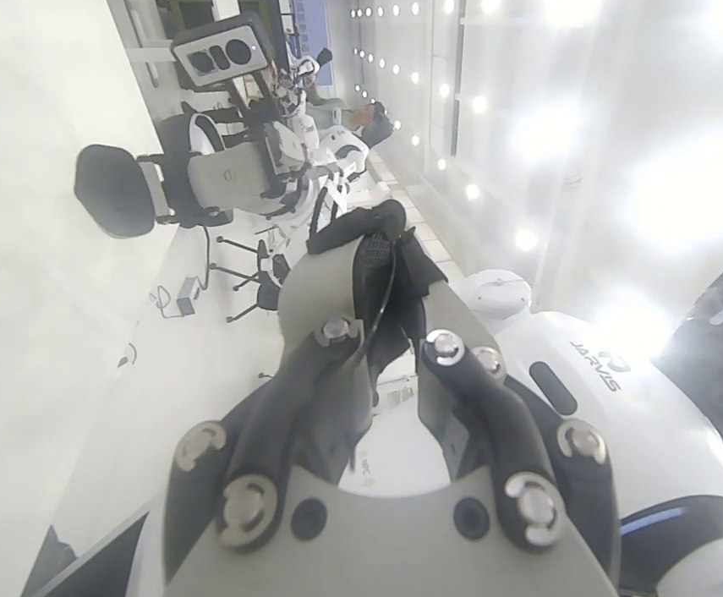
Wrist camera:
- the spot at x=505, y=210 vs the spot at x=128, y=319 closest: spot at x=128, y=319
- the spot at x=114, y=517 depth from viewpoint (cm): 147
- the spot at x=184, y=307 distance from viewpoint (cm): 225
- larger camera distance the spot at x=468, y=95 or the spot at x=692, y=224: spot at x=468, y=95
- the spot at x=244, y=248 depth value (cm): 343
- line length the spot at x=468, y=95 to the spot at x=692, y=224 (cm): 403
